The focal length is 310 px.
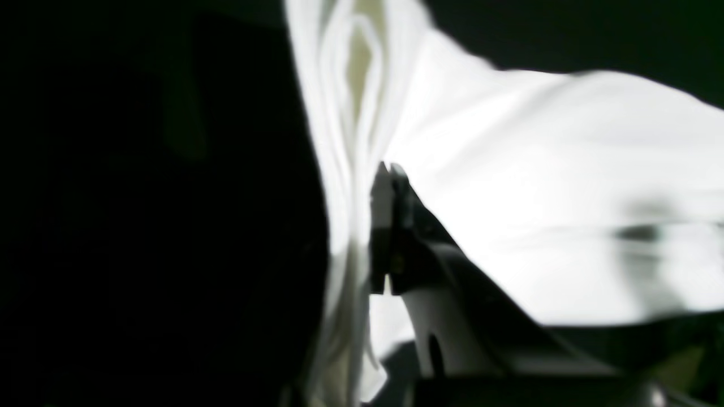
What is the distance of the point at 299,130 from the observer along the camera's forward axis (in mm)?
173

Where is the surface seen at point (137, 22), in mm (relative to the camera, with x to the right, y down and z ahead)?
(-113, -90, 148)

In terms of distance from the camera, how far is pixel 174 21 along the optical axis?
0.152 metres

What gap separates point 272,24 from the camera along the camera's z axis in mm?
165

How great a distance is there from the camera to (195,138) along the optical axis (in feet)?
0.519

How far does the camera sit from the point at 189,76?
15.6cm

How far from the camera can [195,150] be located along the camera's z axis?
15.9 centimetres

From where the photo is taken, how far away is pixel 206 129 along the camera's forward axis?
0.523ft

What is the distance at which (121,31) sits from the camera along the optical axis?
0.146m

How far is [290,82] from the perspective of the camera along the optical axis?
17.0cm
